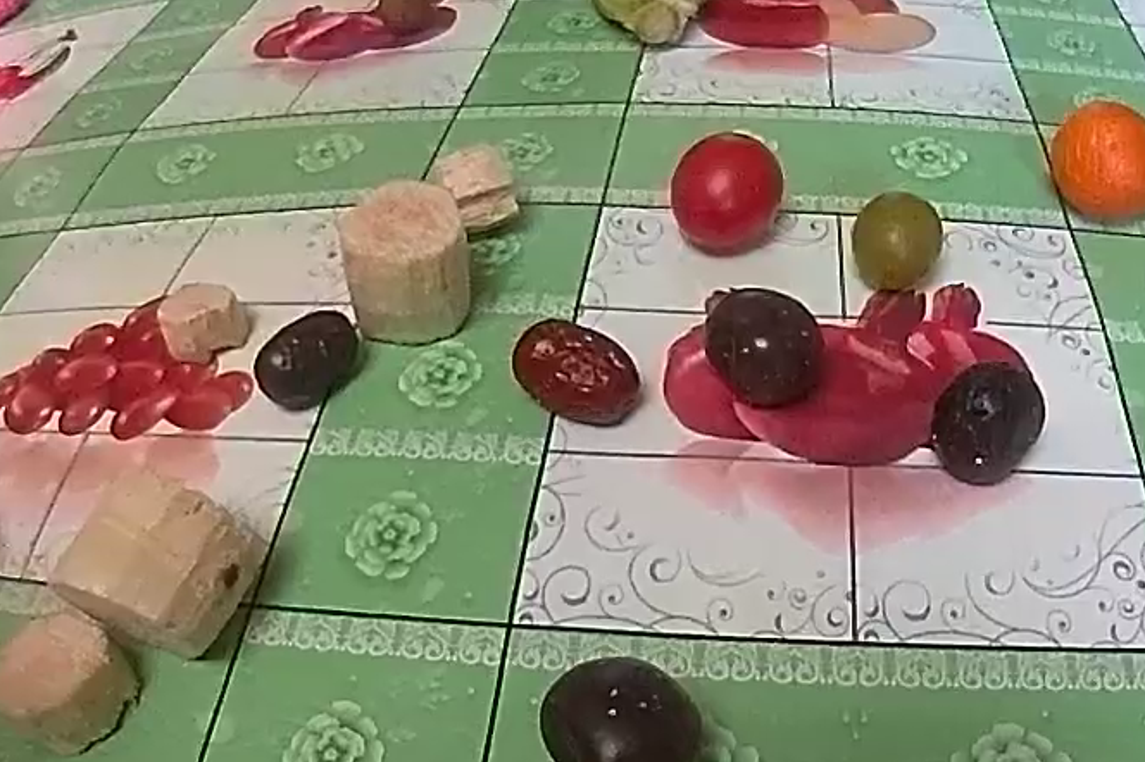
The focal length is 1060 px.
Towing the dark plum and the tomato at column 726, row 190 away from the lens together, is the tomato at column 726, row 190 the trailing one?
no

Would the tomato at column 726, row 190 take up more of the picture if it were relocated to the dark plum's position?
yes

